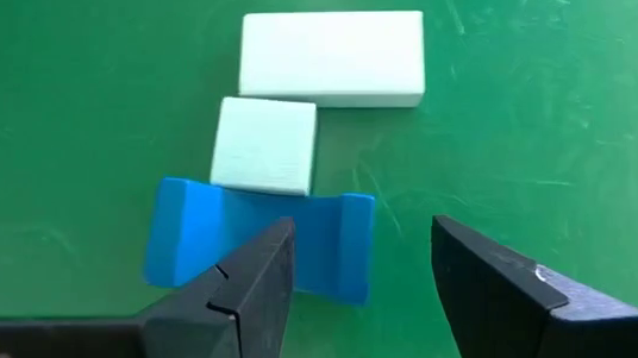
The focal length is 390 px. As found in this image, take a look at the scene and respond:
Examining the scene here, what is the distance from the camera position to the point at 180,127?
0.465ft

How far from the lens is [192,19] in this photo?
147 mm

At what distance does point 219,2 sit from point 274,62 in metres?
0.04

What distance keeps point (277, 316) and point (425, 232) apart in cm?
6.8

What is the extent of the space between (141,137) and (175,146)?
0.01m

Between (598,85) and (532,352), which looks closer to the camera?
(532,352)

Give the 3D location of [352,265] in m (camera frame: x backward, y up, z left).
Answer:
(-0.115, -0.026, -0.010)

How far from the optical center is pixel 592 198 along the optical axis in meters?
0.13

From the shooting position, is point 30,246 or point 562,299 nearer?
point 562,299

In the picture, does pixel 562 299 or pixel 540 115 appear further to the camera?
pixel 540 115

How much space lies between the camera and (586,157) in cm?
13.2

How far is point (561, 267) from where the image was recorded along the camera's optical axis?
128mm

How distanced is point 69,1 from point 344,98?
0.12m

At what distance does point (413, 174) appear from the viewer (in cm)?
13.5

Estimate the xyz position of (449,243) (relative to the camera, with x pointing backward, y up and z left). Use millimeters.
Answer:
(-91, -15, -31)

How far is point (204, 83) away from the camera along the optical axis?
0.14 meters

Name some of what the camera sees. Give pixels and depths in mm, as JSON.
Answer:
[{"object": "mint brick", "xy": [331, 57], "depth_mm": 128}, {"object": "blue block", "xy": [224, 219], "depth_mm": 122}, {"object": "mint cube", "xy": [263, 146], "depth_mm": 125}]

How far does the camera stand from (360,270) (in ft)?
0.38
